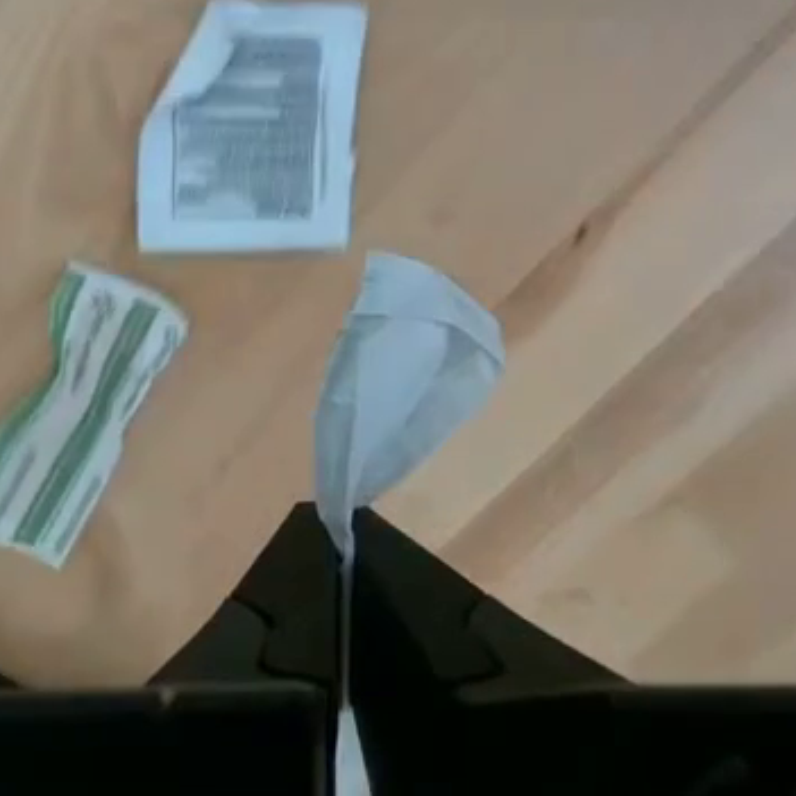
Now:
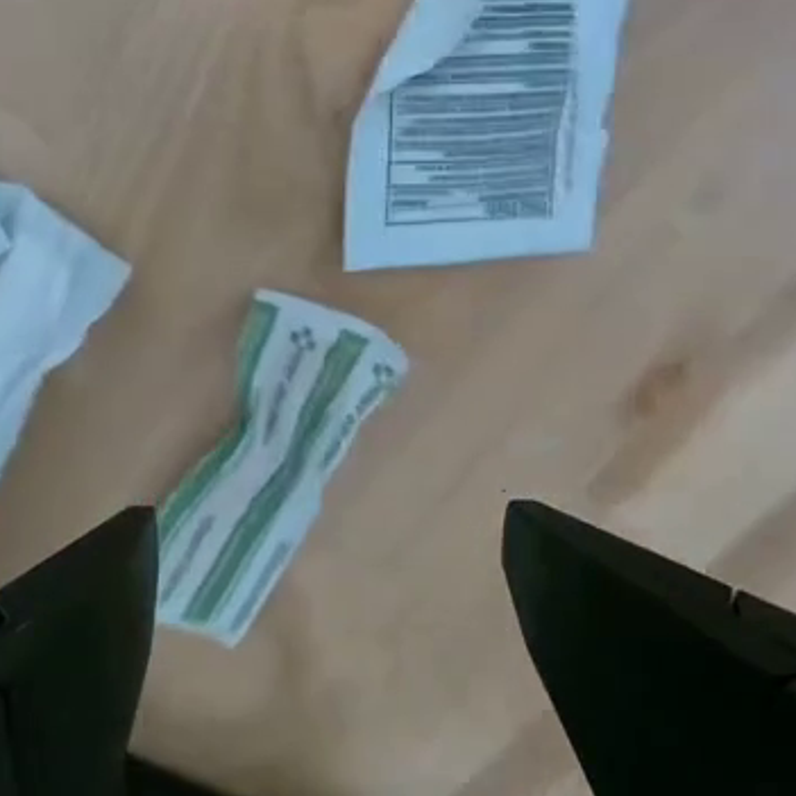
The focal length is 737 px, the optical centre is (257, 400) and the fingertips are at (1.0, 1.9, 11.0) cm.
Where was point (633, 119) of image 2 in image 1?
[377, 144]
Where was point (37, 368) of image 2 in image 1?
out of view
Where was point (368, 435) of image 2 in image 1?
[161, 389]
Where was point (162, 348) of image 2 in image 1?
out of view
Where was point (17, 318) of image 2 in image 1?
out of view
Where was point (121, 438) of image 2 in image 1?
out of view
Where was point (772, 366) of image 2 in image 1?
[507, 356]
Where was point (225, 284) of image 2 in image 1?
[41, 256]
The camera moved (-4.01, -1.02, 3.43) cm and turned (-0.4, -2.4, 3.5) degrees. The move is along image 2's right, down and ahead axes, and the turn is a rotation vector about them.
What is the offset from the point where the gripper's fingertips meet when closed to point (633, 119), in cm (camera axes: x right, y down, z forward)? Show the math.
Same point in image 1: (377, 144)
Lens distortion: small
Without the rotation = (377, 144) rotated by (0.4, 2.4, -3.5) degrees = (393, 128)
Parallax in x = 393 - 633 = -240 px
Pixels from centre = 393 - 257 = 136 px
Depth = (focal length * move right - pixels from centre * move ahead) / parallax = (737 * (-4.01) - 136 * 3.43) / (-240) = (-2955.37 - 466.48) / (-240) = -3421.85 / (-240) = 14.3 cm
Right of the camera = (x - centre x) * depth / focal length = (633 - 257) * 14.3 / 737 = 7.3 cm
Down from the camera = (y - centre y) * depth / focal length = (119 - 400) * 14.3 / 737 = -5.5 cm
Offset = (right, down, depth) - fingertips = (7.3, -5.5, 14.3) - (1.0, 1.9, 11.0) = (6.3, -7.4, 3.3) cm
Would the fingertips close on that exact spot? no
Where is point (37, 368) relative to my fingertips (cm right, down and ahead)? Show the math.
Same point in image 1: out of view, so can't triangulate
Depth ~ 13.8 cm
Right of the camera = (x - centre x) * depth / focal length = (37 - 257) * 13.8 / 737 = -4.1 cm
Down from the camera = (y - centre y) * depth / focal length = (368 - 400) * 13.8 / 737 = -0.6 cm
Offset = (right, down, depth) - fingertips = (-4.1, -0.6, 13.8) - (1.0, 1.9, 11.0) = (-5.1, -2.5, 2.8) cm
Would the fingertips close on that exact spot? no
